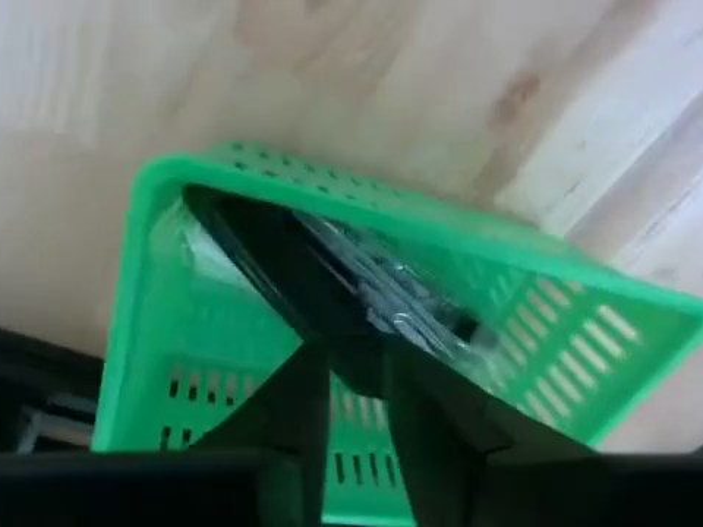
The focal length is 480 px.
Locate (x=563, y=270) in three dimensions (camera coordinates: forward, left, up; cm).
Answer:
(10.6, -4.5, -0.1)

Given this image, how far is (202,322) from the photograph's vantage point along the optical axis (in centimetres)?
15.7

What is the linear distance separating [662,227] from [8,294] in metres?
0.23

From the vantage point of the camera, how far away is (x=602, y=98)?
0.484ft

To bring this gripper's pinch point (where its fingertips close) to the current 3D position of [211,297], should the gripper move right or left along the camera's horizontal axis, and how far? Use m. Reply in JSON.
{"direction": "left", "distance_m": 0.048}

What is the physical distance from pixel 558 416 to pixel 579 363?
0.74 inches

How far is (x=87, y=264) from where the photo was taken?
0.15 m

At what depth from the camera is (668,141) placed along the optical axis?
0.526 feet

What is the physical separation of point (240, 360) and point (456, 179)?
0.310ft

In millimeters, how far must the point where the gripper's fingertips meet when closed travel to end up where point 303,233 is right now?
43

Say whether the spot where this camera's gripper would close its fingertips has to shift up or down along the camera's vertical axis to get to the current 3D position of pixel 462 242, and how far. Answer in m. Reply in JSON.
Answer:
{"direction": "up", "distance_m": 0.025}

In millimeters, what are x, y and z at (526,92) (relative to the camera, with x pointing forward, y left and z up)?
(142, -50, 49)

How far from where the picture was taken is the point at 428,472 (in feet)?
0.25

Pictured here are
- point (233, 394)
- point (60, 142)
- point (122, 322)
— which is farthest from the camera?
point (233, 394)

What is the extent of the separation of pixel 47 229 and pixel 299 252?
7.9cm

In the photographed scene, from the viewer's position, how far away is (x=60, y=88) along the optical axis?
11.6cm

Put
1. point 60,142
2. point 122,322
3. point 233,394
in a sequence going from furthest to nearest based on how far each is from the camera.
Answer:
point 233,394 > point 60,142 > point 122,322

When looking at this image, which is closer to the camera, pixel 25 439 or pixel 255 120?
pixel 255 120

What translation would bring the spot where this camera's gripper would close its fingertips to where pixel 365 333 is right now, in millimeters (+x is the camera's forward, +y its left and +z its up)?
(36, -4, -1)

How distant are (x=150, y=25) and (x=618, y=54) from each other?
0.13 meters

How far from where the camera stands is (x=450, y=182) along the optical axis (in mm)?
155

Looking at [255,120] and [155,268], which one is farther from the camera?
[255,120]

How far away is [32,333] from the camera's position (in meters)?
0.16

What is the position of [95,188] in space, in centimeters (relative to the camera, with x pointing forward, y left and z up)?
(13.3, 7.5, 2.2)

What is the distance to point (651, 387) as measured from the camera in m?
0.14

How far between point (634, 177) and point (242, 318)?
141mm

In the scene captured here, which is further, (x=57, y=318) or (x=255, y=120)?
(x=57, y=318)
